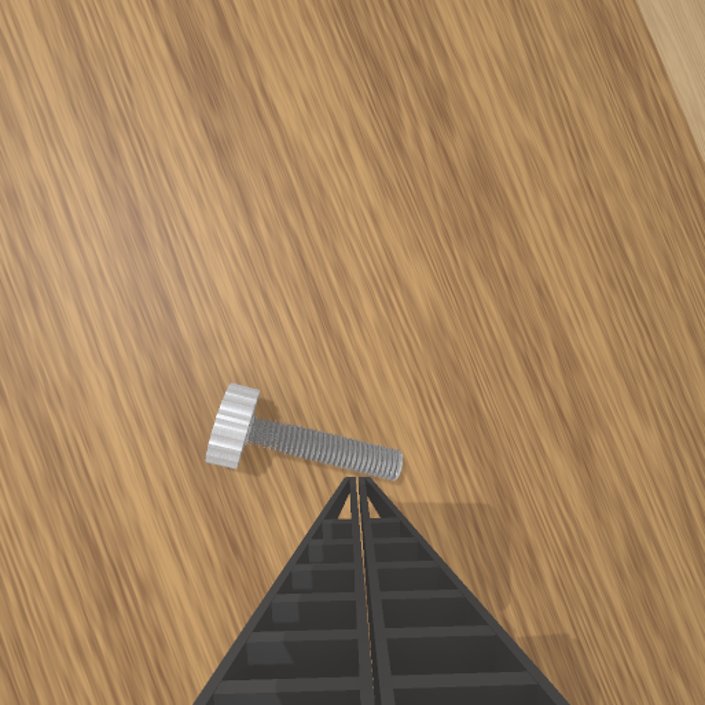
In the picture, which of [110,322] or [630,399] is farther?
[630,399]

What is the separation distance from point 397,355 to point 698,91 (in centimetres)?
151.8

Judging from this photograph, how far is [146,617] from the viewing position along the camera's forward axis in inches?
5.65

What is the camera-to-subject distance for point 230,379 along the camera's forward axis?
0.515 ft

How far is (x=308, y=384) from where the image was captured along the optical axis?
0.535 ft

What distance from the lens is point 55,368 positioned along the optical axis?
0.475 feet

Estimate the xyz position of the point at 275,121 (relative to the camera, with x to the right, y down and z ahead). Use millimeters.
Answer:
(-33, -100, 171)

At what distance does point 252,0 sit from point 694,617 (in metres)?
0.35

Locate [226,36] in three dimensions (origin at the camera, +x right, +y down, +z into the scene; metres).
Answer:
(-0.055, -0.137, 0.170)

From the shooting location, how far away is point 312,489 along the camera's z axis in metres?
0.16

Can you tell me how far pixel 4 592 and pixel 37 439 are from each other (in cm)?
5.2

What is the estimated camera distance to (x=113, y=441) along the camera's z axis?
146 millimetres

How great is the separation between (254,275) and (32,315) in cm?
8.2

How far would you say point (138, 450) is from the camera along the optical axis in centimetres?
14.8

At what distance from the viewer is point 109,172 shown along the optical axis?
6.09 inches

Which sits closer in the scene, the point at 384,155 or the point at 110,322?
the point at 110,322

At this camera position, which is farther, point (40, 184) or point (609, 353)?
point (609, 353)

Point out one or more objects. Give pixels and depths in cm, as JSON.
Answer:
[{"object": "bolt", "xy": [290, 440], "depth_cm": 14.1}]
